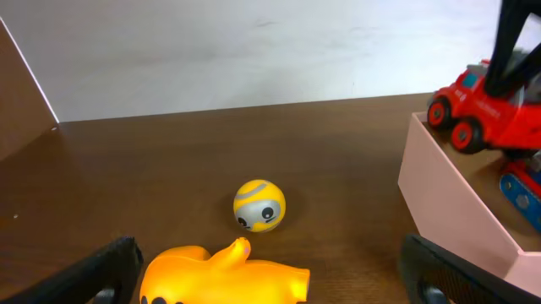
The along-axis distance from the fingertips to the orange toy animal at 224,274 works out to 8.3 centimetres.
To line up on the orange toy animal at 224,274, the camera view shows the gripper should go down.
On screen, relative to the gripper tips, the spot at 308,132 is higher.
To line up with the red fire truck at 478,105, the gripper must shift right.
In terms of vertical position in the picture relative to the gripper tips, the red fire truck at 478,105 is further up.
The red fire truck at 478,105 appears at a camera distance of 23.5 centimetres.
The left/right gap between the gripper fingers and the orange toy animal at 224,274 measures 3.7 centimetres to the left.
